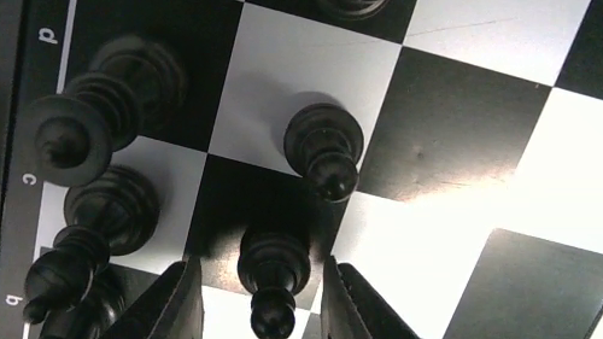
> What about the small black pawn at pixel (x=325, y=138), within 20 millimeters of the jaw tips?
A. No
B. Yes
A
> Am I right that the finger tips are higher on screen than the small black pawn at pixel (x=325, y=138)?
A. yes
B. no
B
